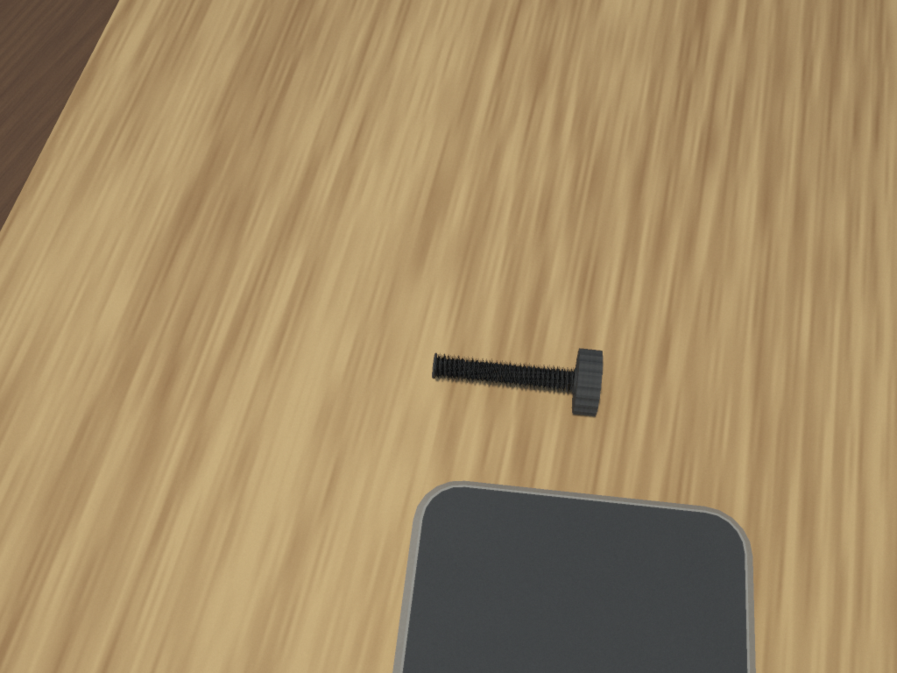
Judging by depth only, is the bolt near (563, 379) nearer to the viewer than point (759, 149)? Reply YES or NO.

YES

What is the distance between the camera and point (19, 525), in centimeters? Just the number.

22.4

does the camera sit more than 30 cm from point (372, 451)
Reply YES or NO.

NO

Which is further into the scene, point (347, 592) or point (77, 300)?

point (77, 300)

